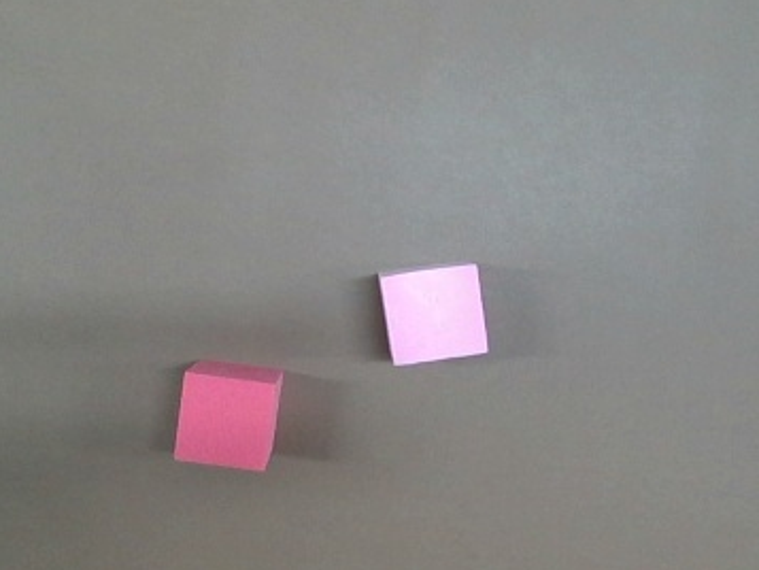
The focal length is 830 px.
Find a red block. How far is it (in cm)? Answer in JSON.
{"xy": [230, 413], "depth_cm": 53.6}
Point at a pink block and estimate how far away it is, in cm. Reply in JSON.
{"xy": [432, 313], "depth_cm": 53.2}
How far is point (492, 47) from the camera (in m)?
0.570
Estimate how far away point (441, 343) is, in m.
0.534
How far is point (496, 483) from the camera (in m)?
0.610
